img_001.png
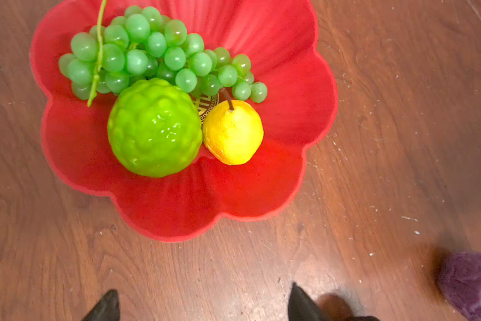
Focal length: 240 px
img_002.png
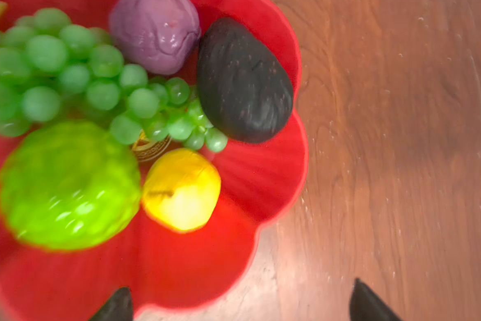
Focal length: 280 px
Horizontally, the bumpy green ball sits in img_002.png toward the left.
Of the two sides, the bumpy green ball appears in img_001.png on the left.
